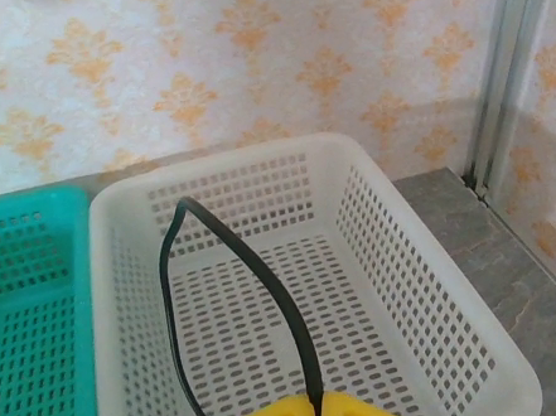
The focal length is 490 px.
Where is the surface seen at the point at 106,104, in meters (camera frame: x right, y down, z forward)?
(-0.156, -0.094, 0.469)

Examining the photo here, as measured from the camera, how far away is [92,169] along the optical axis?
0.50 meters

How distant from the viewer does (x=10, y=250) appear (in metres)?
0.50

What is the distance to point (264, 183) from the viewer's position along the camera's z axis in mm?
522

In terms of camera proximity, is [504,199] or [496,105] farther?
[504,199]

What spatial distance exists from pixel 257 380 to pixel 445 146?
0.38 m

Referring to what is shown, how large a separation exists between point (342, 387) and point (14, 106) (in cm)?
37.1

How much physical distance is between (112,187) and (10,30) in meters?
0.15

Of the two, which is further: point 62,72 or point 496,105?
point 496,105

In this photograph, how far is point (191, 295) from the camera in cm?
50.1

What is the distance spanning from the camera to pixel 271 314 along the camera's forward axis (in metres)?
0.47

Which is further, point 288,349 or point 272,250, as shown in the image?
point 272,250

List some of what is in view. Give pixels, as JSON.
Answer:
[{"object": "black cable", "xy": [274, 296]}]

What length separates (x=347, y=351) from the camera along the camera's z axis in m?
0.43

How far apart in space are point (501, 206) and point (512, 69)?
0.18 m

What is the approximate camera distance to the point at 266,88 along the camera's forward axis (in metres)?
0.50

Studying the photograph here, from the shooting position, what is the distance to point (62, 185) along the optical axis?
491 mm

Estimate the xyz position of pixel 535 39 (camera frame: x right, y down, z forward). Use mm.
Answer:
(270, -177, 502)
